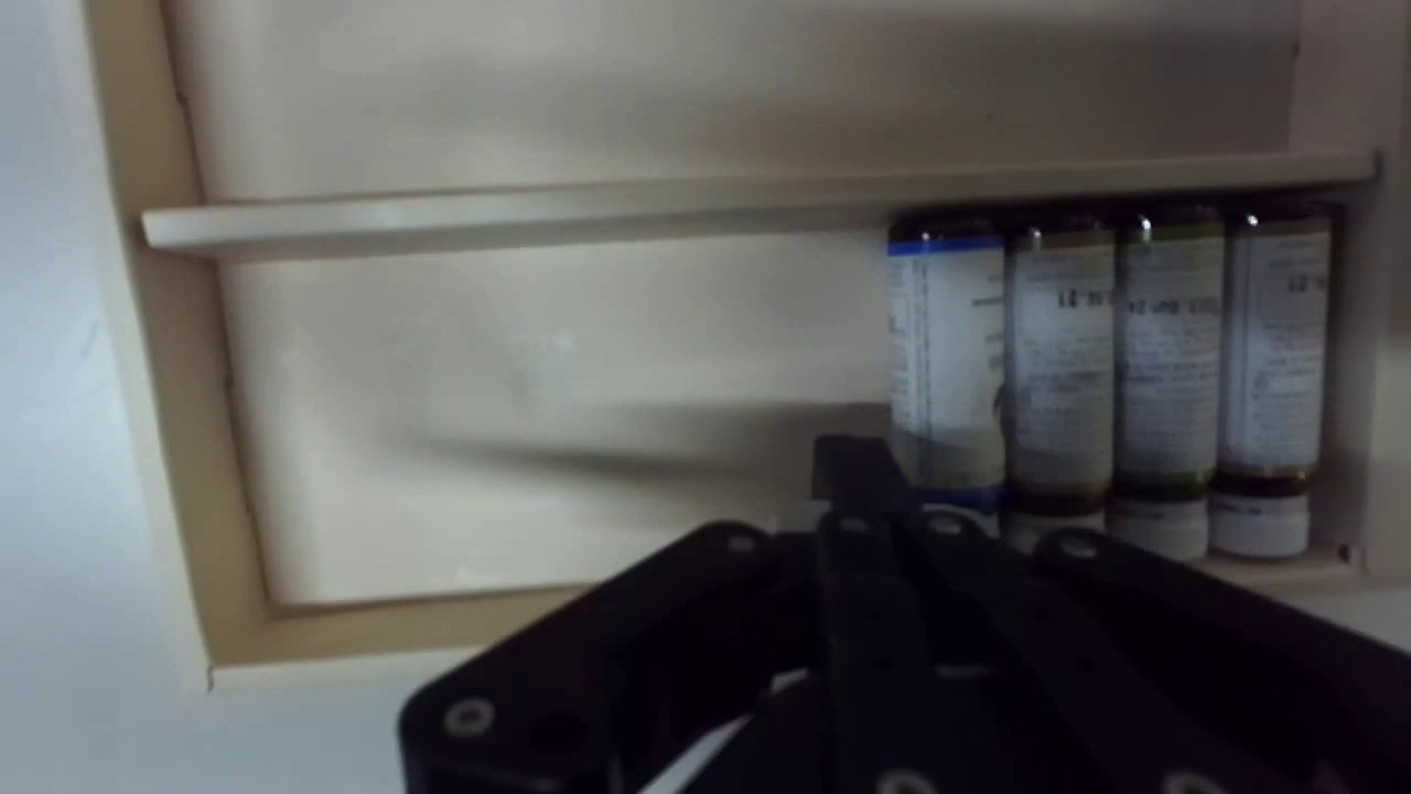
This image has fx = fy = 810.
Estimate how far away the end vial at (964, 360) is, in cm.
16.2
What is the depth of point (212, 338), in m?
0.17
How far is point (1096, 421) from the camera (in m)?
0.17
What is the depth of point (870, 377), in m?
0.19
